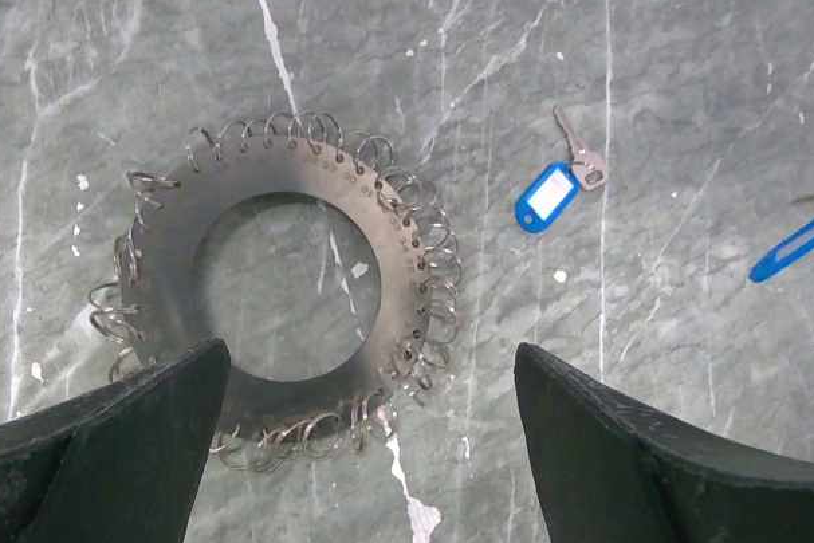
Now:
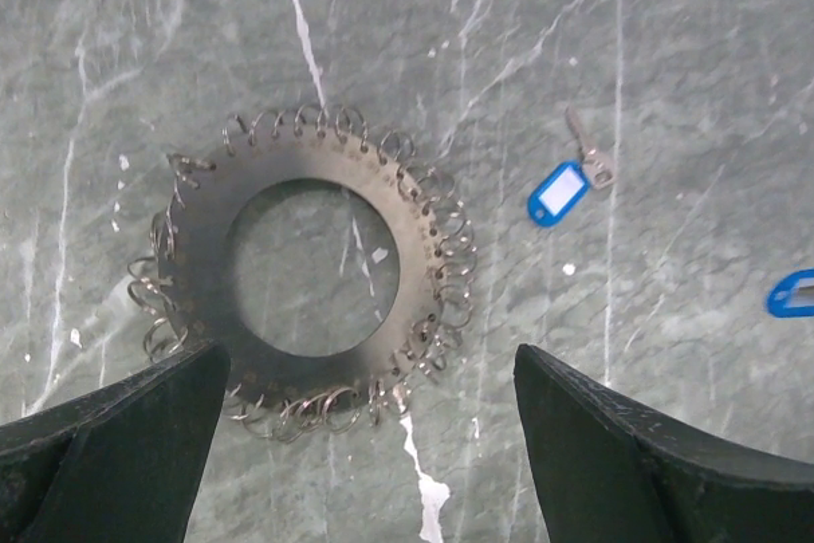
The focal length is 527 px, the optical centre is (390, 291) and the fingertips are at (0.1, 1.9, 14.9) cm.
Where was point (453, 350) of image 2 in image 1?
[440, 368]
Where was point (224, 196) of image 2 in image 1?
[190, 215]
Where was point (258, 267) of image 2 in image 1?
[230, 288]
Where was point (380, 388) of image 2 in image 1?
[363, 411]
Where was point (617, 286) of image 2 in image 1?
[611, 291]
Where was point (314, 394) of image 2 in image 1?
[294, 422]
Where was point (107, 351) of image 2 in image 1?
[72, 385]
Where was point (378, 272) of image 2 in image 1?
[359, 288]
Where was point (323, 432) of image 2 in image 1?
[305, 460]
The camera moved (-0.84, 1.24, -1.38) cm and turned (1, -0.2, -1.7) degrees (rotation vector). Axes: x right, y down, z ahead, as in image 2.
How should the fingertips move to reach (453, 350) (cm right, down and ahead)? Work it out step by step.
Match in image 1: (440, 368)
Lens distortion: small
With the camera's turn undone = (440, 368) rotated by (-1, 0.2, 1.7) degrees = (440, 379)
Disparity in y = 379 - 350 = 29 px
Pixels from centre = 379 - 291 = 88 px
Depth = (focal length · move down - pixels from centre · move ahead) / disparity = (527 · 1.24 - 88 · (-1.38)) / 29 = (653.48 - (-121.44)) / 29 = 774.92 / 29 = 26.7 cm
Right of the camera = (x - centre x) · depth / focal length = (453 - 390) · 26.7 / 527 = 3.2 cm
Down from the camera = (y - centre y) · depth / focal length = (350 - 291) · 26.7 / 527 = 3.0 cm
From the fingertips = (right, down, depth) - fingertips = (3.2, 3.0, 26.7) - (0.1, 1.9, 14.9) = (3.1, 1.1, 11.8) cm
Would closing now pinch that exact spot? no
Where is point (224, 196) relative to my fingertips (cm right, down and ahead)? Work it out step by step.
Match in image 1: (190, 215)
Lens distortion: small
With the camera's turn undone = (190, 215) rotated by (-1, 0.2, 1.7) degrees = (195, 219)
Disparity in x = 195 - 224 = -29 px
Pixels from centre = 195 - 390 = -195 px
Depth = (focal length · move right - pixels from centre · move ahead) / disparity = (527 · (-0.84) - (-195) · (-1.38)) / (-29) = (-442.68 - 269.1) / (-29) = -711.78 / (-29) = 24.5 cm
Right of the camera = (x - centre x) · depth / focal length = (224 - 390) · 24.5 / 527 = -7.7 cm
Down from the camera = (y - centre y) · depth / focal length = (196 - 291) · 24.5 / 527 = -4.4 cm
From the fingertips = (right, down, depth) - fingertips = (-7.7, -4.4, 24.5) - (0.1, 1.9, 14.9) = (-7.8, -6.3, 9.6) cm
Would closing now pinch that exact spot? no
